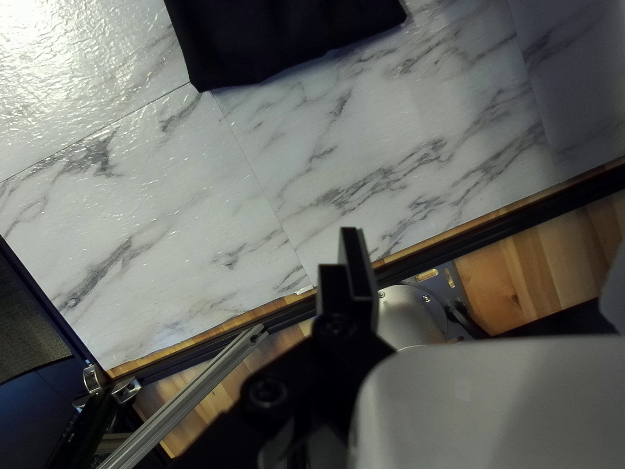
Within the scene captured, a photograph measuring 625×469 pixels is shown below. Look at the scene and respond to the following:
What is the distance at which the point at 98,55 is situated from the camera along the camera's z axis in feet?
1.53

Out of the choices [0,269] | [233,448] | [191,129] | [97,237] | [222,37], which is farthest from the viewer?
[0,269]

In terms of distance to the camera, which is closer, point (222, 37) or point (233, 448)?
point (233, 448)

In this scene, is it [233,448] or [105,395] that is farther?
[105,395]

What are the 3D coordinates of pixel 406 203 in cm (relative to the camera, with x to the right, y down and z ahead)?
(10.9, -3.6, 53.2)

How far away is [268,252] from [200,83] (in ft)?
0.67

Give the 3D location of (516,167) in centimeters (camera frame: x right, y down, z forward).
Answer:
(22.8, -7.5, 52.1)

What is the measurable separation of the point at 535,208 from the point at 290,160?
287mm

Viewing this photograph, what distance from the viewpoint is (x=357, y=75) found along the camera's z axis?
0.48 metres

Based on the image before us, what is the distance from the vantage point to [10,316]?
1574 mm

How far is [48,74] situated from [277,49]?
0.24m

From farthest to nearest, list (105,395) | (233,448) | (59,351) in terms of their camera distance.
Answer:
(59,351)
(105,395)
(233,448)

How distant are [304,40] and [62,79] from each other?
25.8 cm

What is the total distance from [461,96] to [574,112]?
12.4 centimetres

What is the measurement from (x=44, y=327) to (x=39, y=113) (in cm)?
137.1

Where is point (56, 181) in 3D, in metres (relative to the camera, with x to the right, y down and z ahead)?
(-0.291, -0.061, 0.511)

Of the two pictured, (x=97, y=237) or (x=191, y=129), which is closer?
(x=191, y=129)

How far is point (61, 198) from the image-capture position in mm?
518

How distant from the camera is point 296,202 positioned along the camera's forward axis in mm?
529

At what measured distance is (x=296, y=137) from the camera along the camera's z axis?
50.2 cm

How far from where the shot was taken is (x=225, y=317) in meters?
0.58

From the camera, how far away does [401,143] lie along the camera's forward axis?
50.8 centimetres

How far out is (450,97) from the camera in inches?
19.37
